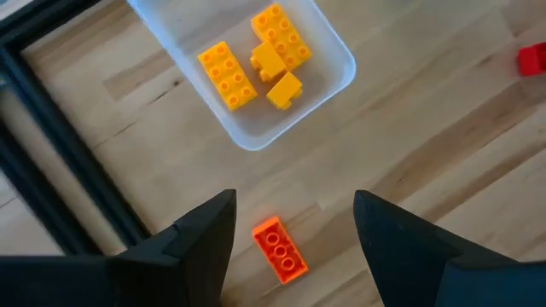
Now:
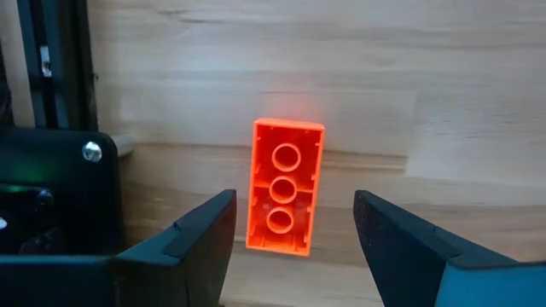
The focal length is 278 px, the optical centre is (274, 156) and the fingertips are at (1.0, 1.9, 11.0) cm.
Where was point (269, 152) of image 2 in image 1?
[265, 241]
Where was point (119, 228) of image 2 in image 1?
out of view
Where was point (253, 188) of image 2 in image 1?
[269, 259]
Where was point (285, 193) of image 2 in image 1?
[282, 252]
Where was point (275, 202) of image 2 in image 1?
[281, 258]
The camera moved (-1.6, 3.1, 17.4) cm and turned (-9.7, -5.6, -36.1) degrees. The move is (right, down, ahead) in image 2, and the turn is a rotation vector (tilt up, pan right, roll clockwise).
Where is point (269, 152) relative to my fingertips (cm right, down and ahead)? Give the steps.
Match in image 1: (265, 241)
Lens distortion: small
Without the rotation = (265, 241) rotated by (9.7, 5.6, 36.1) degrees = (258, 182)
Parallax in y = 182 − 152 = 30 px
Pixels from centre = 182 − 156 = 26 px
Depth = (focal length × move down − pixels from centre × move ahead) / parallax = (278 × 3.1 − 26 × 17.4) / 30 = (861.8 − 452.4) / 30 = 409.4 / 30 = 13.6 cm
Right of the camera = (x − centre x) × depth / focal length = (269 − 274) × 13.6 / 278 = -0.2 cm
Down from the camera = (y − centre y) × depth / focal length = (152 − 156) × 13.6 / 278 = -0.2 cm
Offset = (right, down, depth) − fingertips = (-0.2, -0.2, 13.6) − (1.0, 1.9, 11.0) = (-1.2, -2.1, 2.6) cm
Would closing now pinch that exact spot? no
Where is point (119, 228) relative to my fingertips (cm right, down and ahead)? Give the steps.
Match in image 1: out of view, so can't triangulate
Estimated depth ≈ 14.6 cm
Right of the camera ≈ -8.3 cm
Down from the camera ≈ 3.8 cm
Offset = (right, down, depth) − fingertips = (-8.3, 3.8, 14.6) − (1.0, 1.9, 11.0) = (-9.3, 1.9, 3.6) cm
Would closing now pinch that exact spot? no
